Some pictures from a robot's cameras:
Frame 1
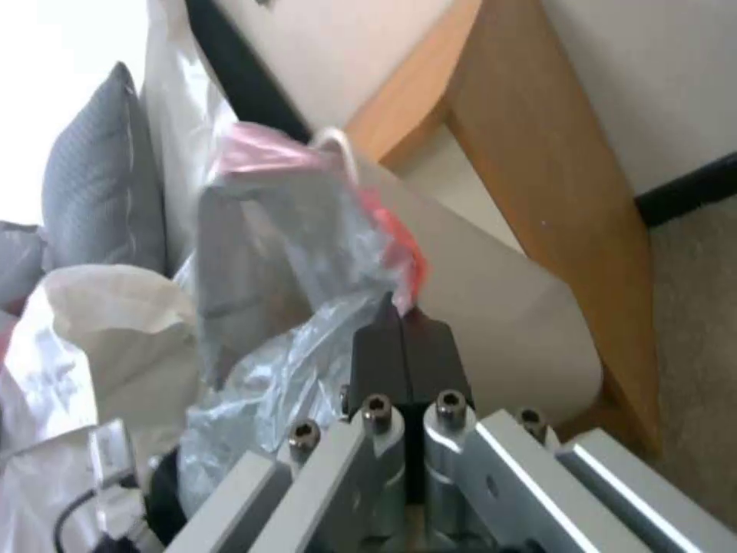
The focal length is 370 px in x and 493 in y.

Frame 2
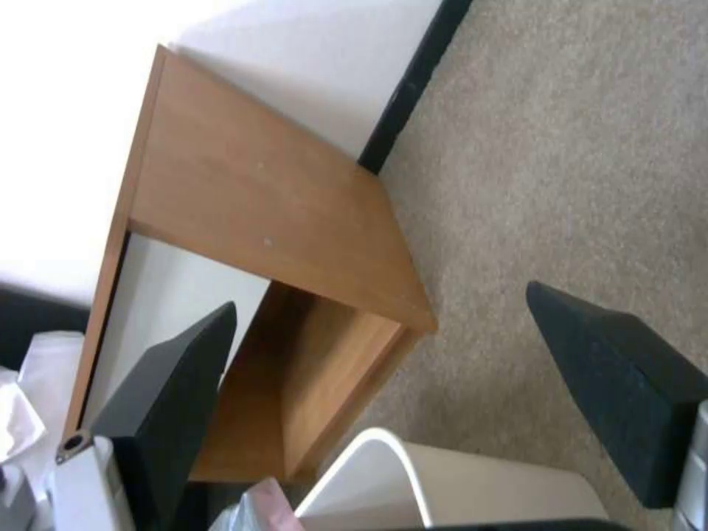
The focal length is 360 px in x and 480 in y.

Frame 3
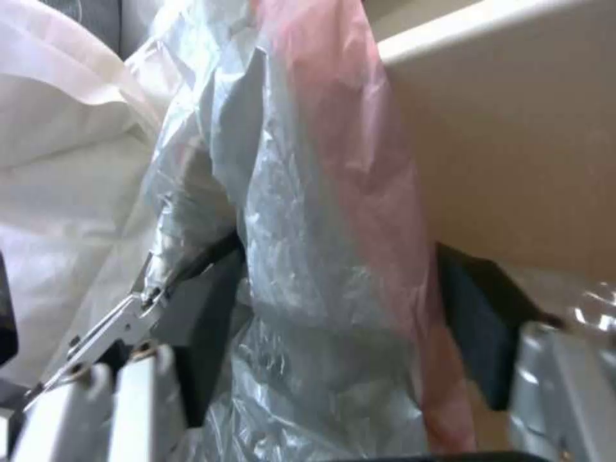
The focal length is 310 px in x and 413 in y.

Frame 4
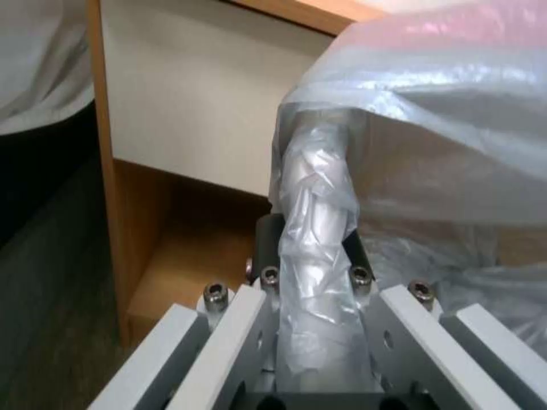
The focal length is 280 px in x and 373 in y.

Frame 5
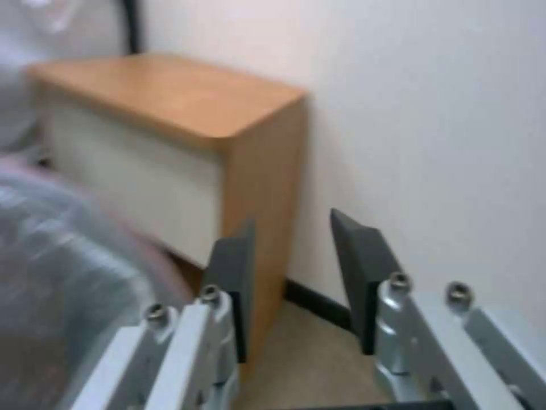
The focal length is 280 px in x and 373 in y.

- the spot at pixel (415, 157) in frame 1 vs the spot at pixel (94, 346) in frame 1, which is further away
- The spot at pixel (94, 346) in frame 1.
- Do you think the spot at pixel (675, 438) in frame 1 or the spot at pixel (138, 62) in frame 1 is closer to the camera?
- The spot at pixel (675, 438) in frame 1.
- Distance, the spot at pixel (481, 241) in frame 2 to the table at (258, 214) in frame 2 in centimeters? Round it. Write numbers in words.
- Thirty-three centimetres.
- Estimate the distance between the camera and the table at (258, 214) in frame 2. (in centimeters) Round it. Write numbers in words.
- Forty-six centimetres.
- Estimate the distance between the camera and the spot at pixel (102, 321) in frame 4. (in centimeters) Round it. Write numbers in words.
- Forty-eight centimetres.
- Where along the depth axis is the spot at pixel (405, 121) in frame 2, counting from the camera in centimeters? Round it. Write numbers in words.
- Seventy-three centimetres.
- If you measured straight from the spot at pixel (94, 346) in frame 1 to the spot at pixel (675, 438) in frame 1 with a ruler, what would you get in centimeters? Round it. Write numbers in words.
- Seventy-one centimetres.
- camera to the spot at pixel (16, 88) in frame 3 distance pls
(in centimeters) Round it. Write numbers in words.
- Twenty-seven centimetres.
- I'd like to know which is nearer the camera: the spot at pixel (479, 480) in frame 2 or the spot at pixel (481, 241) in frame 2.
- The spot at pixel (479, 480) in frame 2.
